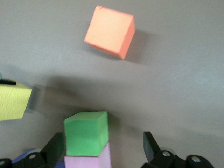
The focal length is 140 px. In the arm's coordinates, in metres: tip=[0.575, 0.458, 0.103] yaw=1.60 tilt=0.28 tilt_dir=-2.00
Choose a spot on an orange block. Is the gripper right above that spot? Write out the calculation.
Orange block: at (110, 31)
Going straight down, the gripper lands at: (120, 115)
Offset right in the picture: about -0.001 m
Offset up in the picture: about 0.140 m
Picture right, in the arm's axes = (cos(yaw), sin(yaw)) = (cos(1.60), sin(1.60)) = (-0.029, 1.000)
Picture up, in the arm's axes = (-sin(yaw), cos(yaw)) = (-1.000, -0.029)
Move = offset right * picture right + offset up * picture up = -0.001 * (-0.029, 1.000) + 0.140 * (-1.000, -0.029) = (-0.140, -0.005) m
Target = tip + move = (0.575, 0.458) + (-0.140, -0.005) = (0.435, 0.453) m
Length of the move = sqrt((-0.140)^2 + (-0.005)^2) = 0.140 m
Lined up (within 0.02 m)? 0.140 >= 0.02, so no
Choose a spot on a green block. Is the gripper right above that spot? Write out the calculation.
Green block: at (86, 133)
Going straight down, the gripper lands at: (120, 115)
Offset right in the picture: about -0.039 m
Offset up in the picture: about -0.014 m
Picture right, in the arm's axes = (cos(yaw), sin(yaw)) = (cos(1.60), sin(1.60)) = (-0.029, 1.000)
Picture up, in the arm's axes = (-sin(yaw), cos(yaw)) = (-1.000, -0.029)
Move = offset right * picture right + offset up * picture up = -0.039 * (-0.029, 1.000) + (-0.014) * (-1.000, -0.029) = (0.015, -0.039) m
Target = tip + move = (0.575, 0.458) + (0.015, -0.039) = (0.590, 0.419) m
Length of the move = sqrt(0.015^2 + (-0.039)^2) = 0.042 m
Lined up (within 0.02 m)? 0.042 >= 0.02, so no
